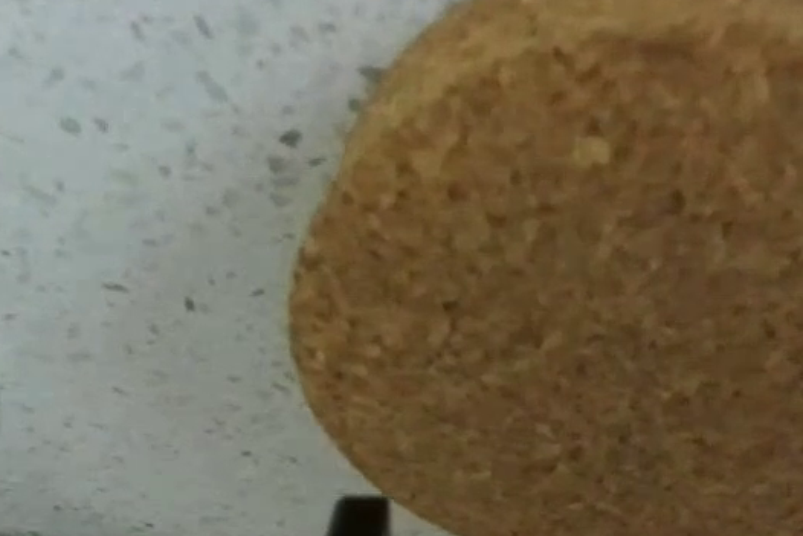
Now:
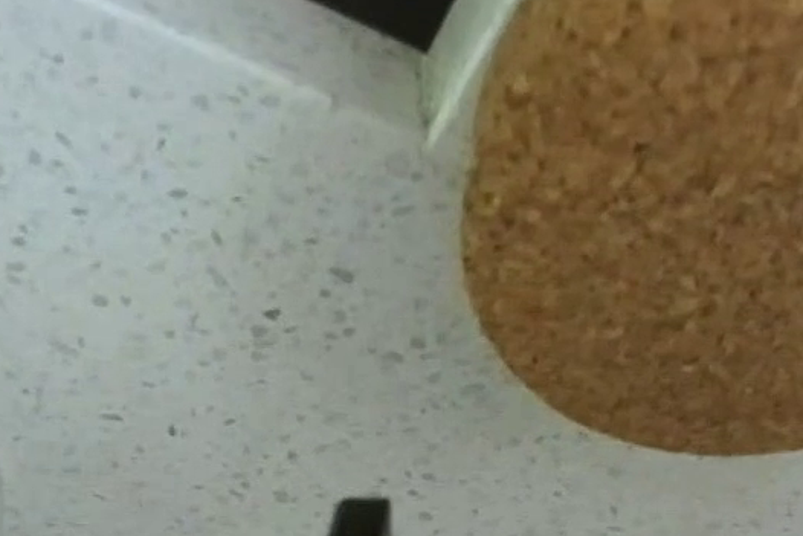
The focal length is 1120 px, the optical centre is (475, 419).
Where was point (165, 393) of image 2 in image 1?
[173, 254]
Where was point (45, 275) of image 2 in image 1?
out of view
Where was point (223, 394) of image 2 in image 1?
[244, 255]
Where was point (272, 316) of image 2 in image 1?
[291, 143]
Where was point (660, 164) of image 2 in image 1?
moved
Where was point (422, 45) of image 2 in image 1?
out of view
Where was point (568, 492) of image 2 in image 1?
hidden
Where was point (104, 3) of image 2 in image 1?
out of view
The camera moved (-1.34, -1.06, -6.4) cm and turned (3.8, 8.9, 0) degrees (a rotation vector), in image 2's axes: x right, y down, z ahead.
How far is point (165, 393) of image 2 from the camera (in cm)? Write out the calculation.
Same point in image 1: (173, 254)
Lens distortion: small
Corrected for the turn = (173, 254) rotated by (-3.8, -8.9, 0) degrees = (-20, 322)
Disparity in x = -20 − 165 = -185 px
Pixels from centre = -20 − 475 = -495 px
Depth = (focal length × move right − pixels from centre × move ahead) / disparity = (1120 × (-1.34) − (-495) × (-6.4)) / (-185) = (-1500.8 − 3168) / (-185) = -4668.8 / (-185) = 25.2 cm
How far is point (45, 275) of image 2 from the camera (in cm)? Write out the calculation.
Same point in image 1: out of view, so can't triangulate
Depth by eye ≈ 22.8 cm
